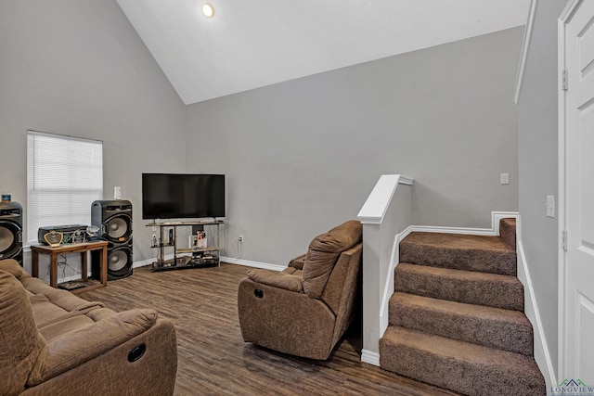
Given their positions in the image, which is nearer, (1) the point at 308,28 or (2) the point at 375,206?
(2) the point at 375,206

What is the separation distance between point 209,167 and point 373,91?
3185 mm

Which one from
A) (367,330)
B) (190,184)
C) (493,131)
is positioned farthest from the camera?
(190,184)

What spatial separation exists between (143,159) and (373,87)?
12.9ft

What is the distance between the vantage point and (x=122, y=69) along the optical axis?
471 centimetres

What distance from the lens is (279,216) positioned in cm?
472

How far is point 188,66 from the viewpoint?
200 inches

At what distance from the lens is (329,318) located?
205cm

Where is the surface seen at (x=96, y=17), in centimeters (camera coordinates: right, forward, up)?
(-300, 438, 271)

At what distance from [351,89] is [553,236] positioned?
10.3 feet

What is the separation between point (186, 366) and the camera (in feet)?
7.06

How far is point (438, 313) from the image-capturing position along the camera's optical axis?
2166 millimetres

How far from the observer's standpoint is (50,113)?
3.90m

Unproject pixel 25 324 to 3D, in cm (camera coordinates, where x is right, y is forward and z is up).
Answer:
(-99, 107, -46)

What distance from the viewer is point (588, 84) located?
4.04 ft

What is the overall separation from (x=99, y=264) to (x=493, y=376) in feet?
15.2

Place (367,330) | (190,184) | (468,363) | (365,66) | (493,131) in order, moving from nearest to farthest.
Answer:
1. (468,363)
2. (367,330)
3. (493,131)
4. (365,66)
5. (190,184)

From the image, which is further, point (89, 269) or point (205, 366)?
point (89, 269)

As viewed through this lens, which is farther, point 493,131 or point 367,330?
point 493,131

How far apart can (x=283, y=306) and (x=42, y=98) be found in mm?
4182

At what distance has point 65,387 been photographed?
3.83 feet

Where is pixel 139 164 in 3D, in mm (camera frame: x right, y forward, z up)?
(-2679, 4973, 569)

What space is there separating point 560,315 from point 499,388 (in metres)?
0.63
